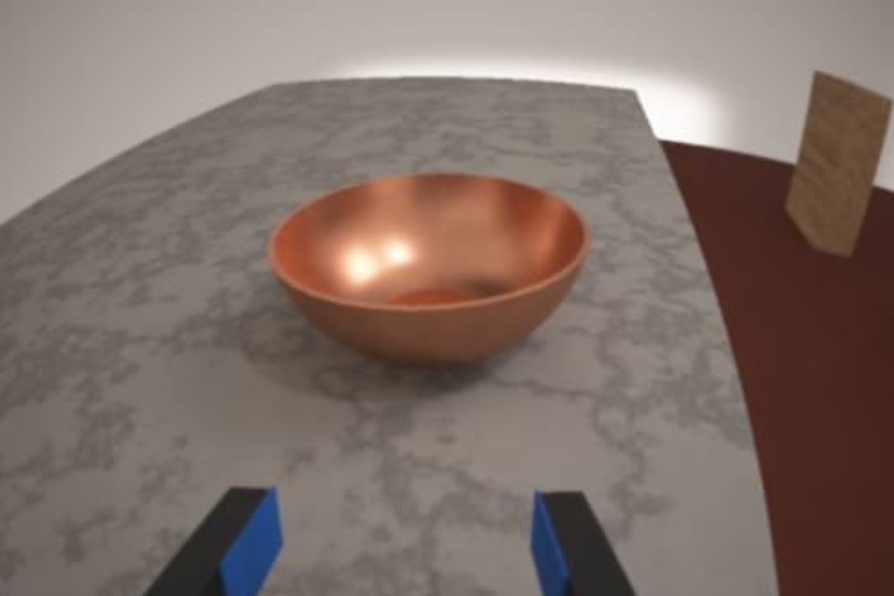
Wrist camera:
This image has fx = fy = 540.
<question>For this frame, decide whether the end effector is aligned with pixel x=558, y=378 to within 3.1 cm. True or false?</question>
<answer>False</answer>
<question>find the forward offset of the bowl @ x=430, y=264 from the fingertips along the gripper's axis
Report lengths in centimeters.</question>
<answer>19.9 cm</answer>
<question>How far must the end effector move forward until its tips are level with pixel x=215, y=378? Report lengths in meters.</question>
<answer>0.128 m</answer>
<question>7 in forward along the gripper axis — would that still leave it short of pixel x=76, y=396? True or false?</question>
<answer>False</answer>
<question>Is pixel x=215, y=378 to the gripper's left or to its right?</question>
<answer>Left</answer>
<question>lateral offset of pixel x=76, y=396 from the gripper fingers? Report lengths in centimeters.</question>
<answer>Left: 18.8 cm</answer>
